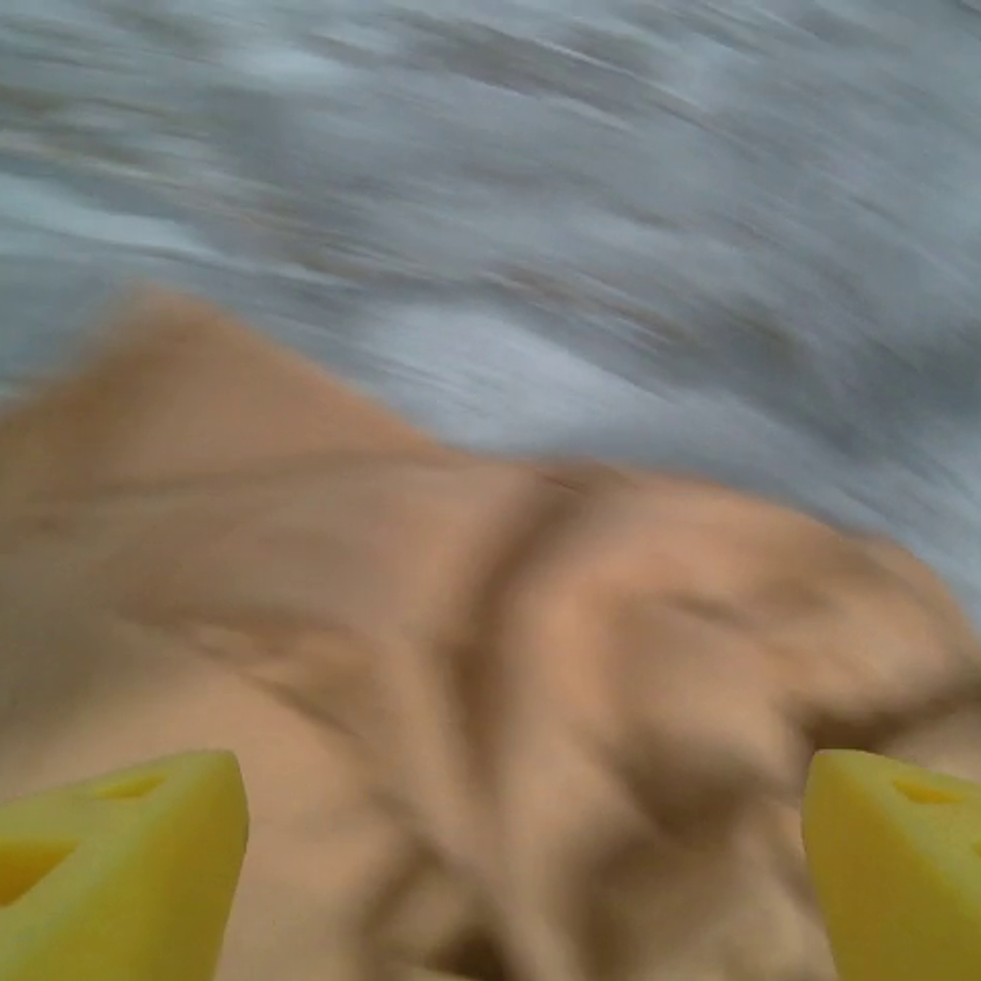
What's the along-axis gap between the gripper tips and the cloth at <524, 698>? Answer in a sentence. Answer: In the gripper's forward direction, the gap from the tips to the cloth at <524, 698> measures 8.8 centimetres.
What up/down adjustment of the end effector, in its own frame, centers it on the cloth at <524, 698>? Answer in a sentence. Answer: For the arm to point straight at the cloth at <524, 698>, its up/down shift in the gripper's own frame is 5.9 centimetres down.
